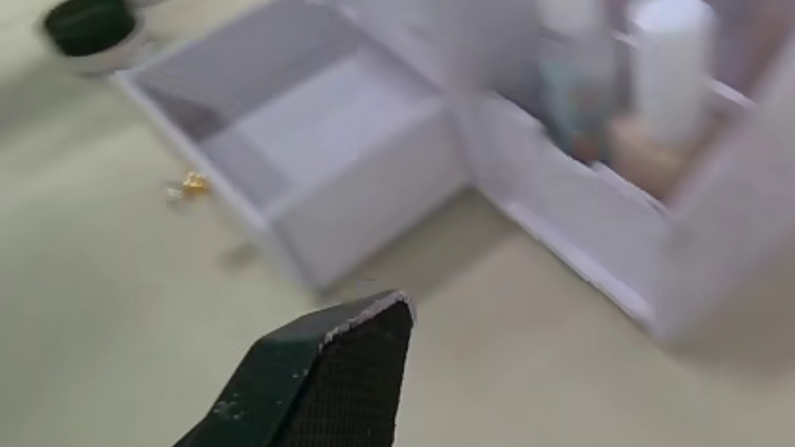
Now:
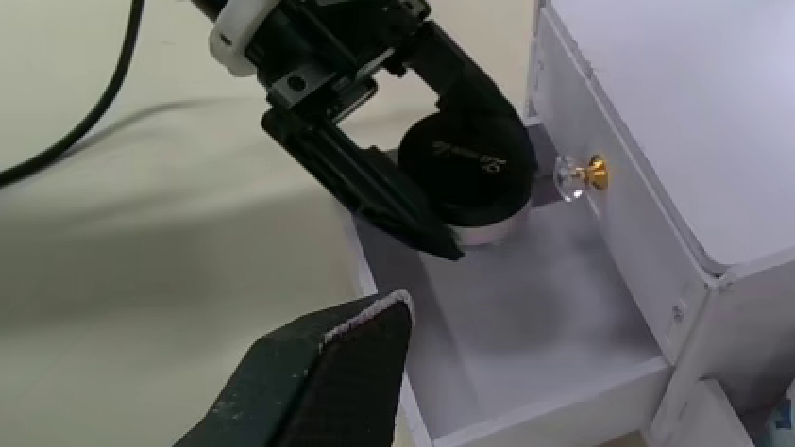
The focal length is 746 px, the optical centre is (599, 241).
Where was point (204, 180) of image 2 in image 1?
[42, 159]
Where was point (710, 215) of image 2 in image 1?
out of view
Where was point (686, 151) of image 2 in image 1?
out of view
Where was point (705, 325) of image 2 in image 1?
[438, 22]
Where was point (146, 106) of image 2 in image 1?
out of view
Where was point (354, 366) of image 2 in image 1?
on the gripper
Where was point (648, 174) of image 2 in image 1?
out of view
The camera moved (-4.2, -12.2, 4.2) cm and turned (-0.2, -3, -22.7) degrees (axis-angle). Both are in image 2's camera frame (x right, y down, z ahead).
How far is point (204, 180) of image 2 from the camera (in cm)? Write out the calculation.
Match in image 1: (42, 159)
Lens distortion: too large to triangulate
Estimated depth ≈ 36.2 cm
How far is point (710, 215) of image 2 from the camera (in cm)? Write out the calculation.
Match in image 1: out of view, so can't triangulate
Estimated depth ≈ 23.3 cm
